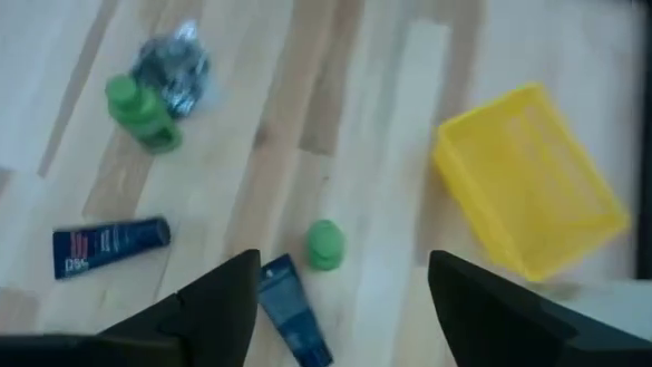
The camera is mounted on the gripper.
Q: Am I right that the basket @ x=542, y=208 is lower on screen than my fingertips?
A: Nope.
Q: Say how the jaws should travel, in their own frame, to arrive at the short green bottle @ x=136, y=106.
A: It's 14.1 cm to the left, 2.9 cm up and 18.1 cm forward in the gripper's frame.
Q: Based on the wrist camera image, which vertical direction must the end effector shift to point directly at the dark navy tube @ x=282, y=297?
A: I'd say down.
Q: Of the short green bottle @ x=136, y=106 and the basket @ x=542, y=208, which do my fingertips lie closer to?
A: The answer is the short green bottle.
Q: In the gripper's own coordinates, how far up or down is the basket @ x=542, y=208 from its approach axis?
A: In the end effector's frame, the vertical correction needed to align with the basket @ x=542, y=208 is 7.7 cm down.
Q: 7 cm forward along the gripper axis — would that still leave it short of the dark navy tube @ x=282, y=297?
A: yep
